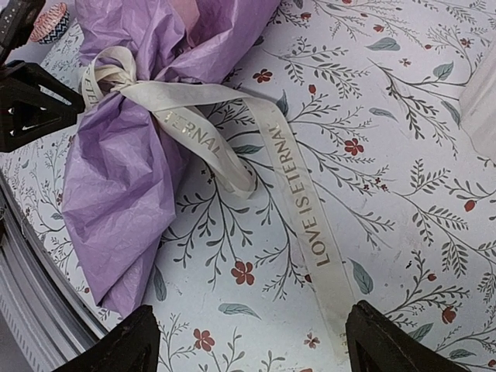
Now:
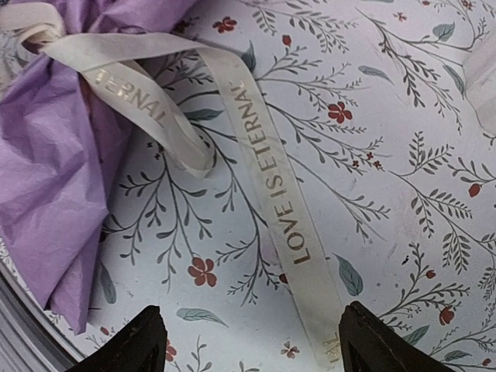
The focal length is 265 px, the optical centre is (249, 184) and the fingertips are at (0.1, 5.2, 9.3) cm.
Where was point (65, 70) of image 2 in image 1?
[134, 107]
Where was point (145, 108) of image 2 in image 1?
[204, 142]
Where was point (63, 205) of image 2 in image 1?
[139, 211]
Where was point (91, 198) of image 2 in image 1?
[164, 206]
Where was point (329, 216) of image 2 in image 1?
[344, 228]
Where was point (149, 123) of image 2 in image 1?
[208, 154]
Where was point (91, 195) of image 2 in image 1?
[164, 204]
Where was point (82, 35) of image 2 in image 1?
[153, 82]
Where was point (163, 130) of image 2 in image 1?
[218, 160]
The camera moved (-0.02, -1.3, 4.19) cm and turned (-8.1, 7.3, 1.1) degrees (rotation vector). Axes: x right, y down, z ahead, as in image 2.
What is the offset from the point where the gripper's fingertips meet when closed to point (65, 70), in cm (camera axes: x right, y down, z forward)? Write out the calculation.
Match in image 1: (134, 107)
Lens distortion: too large to triangulate
Estimated depth ≈ 13.3 cm
Right of the camera ≈ -12.1 cm
Down from the camera ≈ -7.5 cm
Offset = (right, down, depth) - fingertips = (-12.1, -7.5, 13.3) - (0.1, 5.2, 9.3) = (-12.2, -12.7, 4.0) cm
Would the fingertips close on that exact spot? no
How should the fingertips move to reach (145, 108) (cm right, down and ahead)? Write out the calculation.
Match in image 1: (204, 142)
Lens distortion: too large to triangulate
Estimated depth ≈ 11.9 cm
Right of the camera ≈ -5.1 cm
Down from the camera ≈ -3.7 cm
Offset = (right, down, depth) - fingertips = (-5.1, -3.7, 11.9) - (0.1, 5.2, 9.3) = (-5.2, -8.9, 2.6) cm
Would the fingertips close on that exact spot? no
